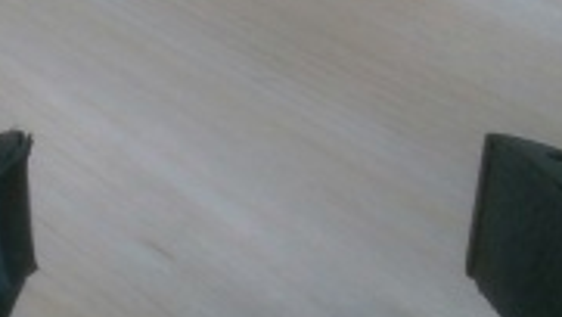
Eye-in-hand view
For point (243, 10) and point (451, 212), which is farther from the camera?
Point (243, 10)
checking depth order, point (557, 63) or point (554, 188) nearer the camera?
Point (554, 188)
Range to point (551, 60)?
Roughly 17 centimeters
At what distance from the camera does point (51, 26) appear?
Roughly 17 centimeters
